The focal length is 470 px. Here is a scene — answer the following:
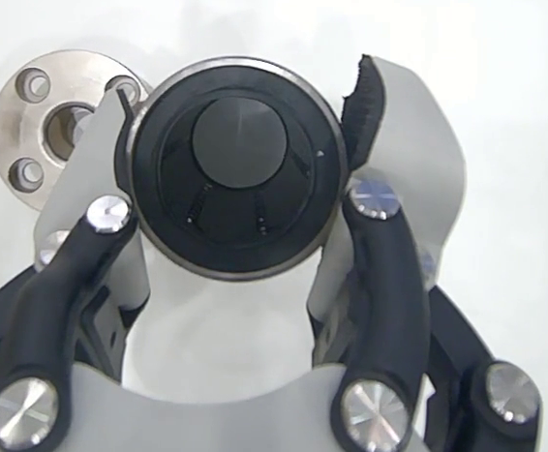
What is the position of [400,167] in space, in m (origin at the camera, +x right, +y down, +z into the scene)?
(0.023, -0.011, 0.090)

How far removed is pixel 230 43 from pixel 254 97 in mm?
82

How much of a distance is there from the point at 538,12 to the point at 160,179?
16.9 cm

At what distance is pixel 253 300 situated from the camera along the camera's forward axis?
0.632 ft

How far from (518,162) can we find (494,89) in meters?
0.031

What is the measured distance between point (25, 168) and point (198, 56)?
73mm

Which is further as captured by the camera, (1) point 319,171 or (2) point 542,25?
(2) point 542,25

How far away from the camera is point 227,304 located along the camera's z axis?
7.55 inches

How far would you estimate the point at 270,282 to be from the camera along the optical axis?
19.2 centimetres

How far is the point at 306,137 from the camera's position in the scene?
0.319 feet

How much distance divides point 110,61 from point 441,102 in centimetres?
12.5

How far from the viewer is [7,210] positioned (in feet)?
0.561

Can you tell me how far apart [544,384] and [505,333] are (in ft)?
0.096

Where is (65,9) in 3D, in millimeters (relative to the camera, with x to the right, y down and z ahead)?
(-79, -79, 153)

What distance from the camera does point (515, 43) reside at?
0.178 metres

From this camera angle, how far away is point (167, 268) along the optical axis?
0.186 metres

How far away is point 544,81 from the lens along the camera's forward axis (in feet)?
0.604

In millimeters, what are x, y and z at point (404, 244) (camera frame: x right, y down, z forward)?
(21, 3, 81)

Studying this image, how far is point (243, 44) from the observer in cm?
16.5

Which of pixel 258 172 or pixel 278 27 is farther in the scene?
pixel 278 27

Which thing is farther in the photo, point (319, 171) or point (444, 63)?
point (444, 63)
